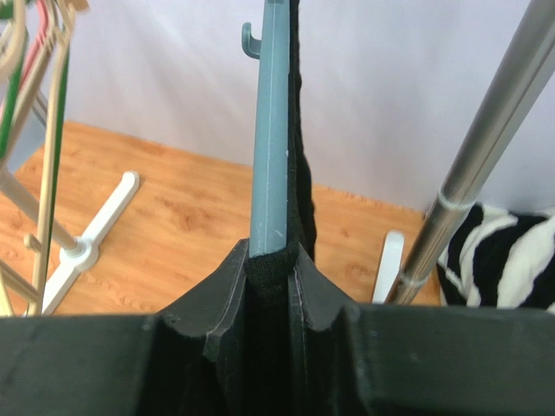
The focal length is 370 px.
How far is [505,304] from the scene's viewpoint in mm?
449

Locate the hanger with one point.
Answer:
[269, 130]

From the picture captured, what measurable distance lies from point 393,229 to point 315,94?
271 mm

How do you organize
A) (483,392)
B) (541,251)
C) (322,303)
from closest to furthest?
1. (483,392)
2. (322,303)
3. (541,251)

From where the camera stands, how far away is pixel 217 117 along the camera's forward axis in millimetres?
675

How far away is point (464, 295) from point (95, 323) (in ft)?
1.892

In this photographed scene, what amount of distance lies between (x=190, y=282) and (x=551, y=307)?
48.8 centimetres

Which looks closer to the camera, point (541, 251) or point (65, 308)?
point (541, 251)

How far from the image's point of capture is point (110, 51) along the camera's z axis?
638 millimetres

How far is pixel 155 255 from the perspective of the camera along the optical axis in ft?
2.132

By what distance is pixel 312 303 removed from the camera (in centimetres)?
8.4

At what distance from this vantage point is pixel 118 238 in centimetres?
67.5

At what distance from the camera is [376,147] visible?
0.596 m

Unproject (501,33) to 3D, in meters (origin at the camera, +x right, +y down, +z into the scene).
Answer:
(0.240, -0.187, 0.402)

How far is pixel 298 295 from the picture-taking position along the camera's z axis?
0.091 m

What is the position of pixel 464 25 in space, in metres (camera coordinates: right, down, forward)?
(0.204, -0.200, 0.409)

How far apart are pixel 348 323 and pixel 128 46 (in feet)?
2.278

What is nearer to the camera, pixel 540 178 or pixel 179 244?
pixel 540 178
